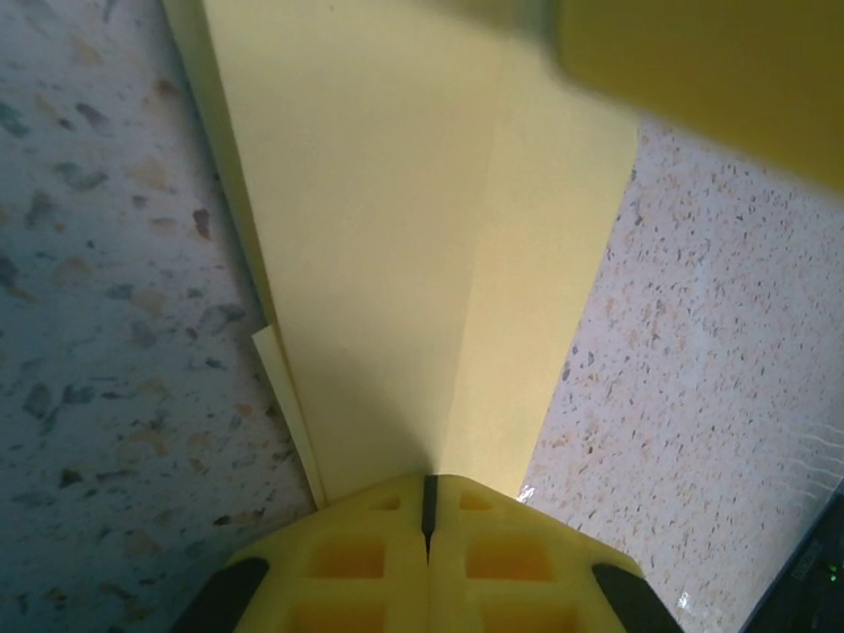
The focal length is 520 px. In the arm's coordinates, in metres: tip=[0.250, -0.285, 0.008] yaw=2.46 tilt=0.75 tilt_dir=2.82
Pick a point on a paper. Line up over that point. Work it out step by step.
Paper: at (435, 185)
Going straight down, the gripper lands at: (419, 497)
Error right in the picture ≈ 0.002 m
Error up in the picture ≈ 0.056 m
Picture right, in the arm's axes = (cos(yaw), sin(yaw)) = (cos(2.46), sin(2.46)) = (-0.777, 0.630)
Picture up, in the arm's axes = (-sin(yaw), cos(yaw)) = (-0.630, -0.777)
Move = error right × picture right + error up × picture up = 0.002 × (-0.777, 0.630) + 0.056 × (-0.630, -0.777) = (-0.037, -0.042) m
Target = tip + move = (0.250, -0.285) + (-0.037, -0.042) = (0.213, -0.327) m
Distance to move = √((-0.037)² + (-0.042)²) = 0.056 m
Lined up before the move (within 0.02 m)? 0.056 ≥ 0.02, so no
